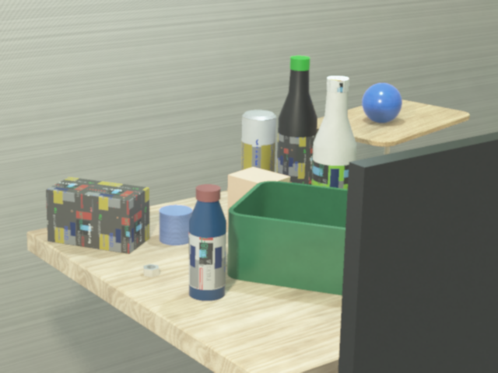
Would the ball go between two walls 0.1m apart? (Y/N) Y
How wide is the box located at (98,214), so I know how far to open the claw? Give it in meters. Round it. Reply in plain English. Width-wise, the box located at (98,214) comes in at 0.1m.
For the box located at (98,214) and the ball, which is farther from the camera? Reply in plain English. Of the box located at (98,214) and the ball, the one sitting further away is the ball.
